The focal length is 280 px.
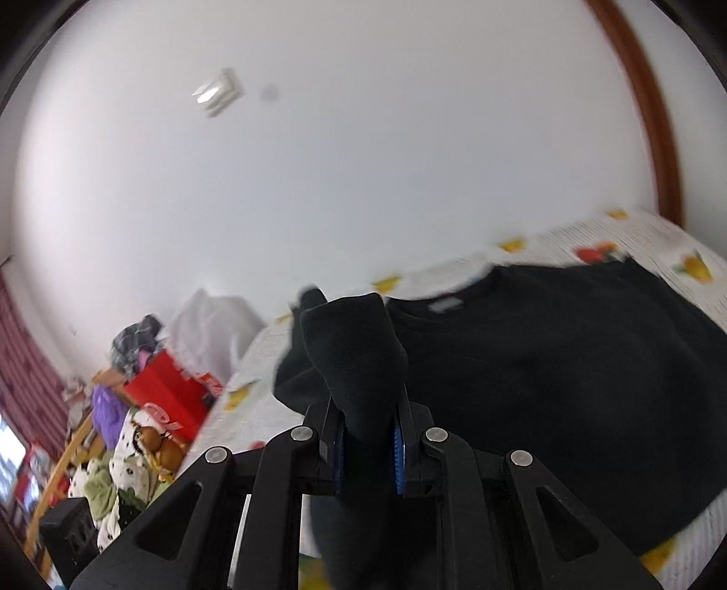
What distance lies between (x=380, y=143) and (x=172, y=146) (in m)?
0.435

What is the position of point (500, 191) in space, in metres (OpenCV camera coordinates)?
(0.223, -0.197, 0.400)

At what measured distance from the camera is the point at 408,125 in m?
0.364

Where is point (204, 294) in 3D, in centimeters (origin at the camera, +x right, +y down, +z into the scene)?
(-37.6, -3.7, 57.7)

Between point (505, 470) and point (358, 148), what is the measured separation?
45.2 centimetres

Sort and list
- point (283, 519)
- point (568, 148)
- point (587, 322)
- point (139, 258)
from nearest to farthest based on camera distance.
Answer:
point (283, 519), point (587, 322), point (568, 148), point (139, 258)

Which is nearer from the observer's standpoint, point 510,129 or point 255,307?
point 510,129

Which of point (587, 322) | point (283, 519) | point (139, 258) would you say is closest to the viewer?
point (283, 519)

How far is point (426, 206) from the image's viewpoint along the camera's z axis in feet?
1.427

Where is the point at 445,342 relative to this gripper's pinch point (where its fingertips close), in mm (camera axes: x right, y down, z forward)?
(85, -1, 168)

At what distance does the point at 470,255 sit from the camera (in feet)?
1.531

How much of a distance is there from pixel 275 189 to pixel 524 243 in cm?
45.1

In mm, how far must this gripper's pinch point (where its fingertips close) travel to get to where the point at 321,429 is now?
47

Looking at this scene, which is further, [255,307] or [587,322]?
[255,307]

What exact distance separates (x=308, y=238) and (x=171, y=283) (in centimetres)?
40.9

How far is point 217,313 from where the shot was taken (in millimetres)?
568

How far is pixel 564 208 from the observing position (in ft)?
1.272

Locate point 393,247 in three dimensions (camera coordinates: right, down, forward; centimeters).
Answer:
(4.7, -11.0, 48.2)

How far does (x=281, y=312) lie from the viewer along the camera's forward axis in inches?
23.15

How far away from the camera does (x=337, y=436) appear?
0.086 m

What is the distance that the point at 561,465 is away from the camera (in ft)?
0.443

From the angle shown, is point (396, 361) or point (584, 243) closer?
point (396, 361)

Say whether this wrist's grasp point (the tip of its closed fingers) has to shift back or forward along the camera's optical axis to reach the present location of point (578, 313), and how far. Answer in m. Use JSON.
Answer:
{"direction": "forward", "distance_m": 0.111}

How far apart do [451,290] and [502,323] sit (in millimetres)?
145

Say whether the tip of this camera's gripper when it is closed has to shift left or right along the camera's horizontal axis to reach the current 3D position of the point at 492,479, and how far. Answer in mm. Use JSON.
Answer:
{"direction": "right", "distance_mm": 34}

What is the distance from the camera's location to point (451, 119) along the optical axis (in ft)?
1.139

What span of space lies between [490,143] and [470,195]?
0.098 meters
